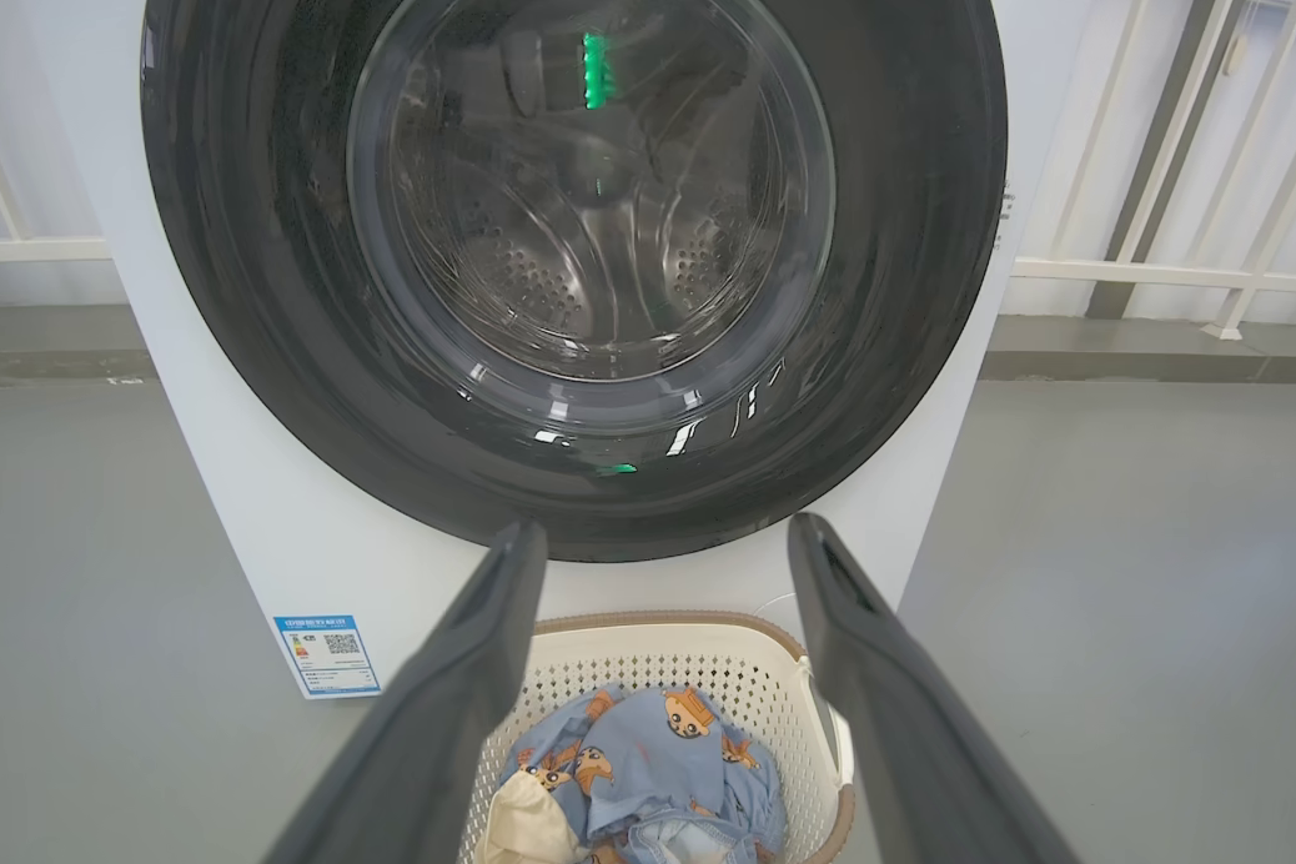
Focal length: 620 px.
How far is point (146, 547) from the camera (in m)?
0.756
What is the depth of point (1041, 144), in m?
0.393
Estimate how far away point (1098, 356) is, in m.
1.388
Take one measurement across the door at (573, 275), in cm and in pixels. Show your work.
Actual span ≈ 46.6 cm
Edges: (185, 275), (983, 275)
Span in the image = 983 - 185 = 798 px
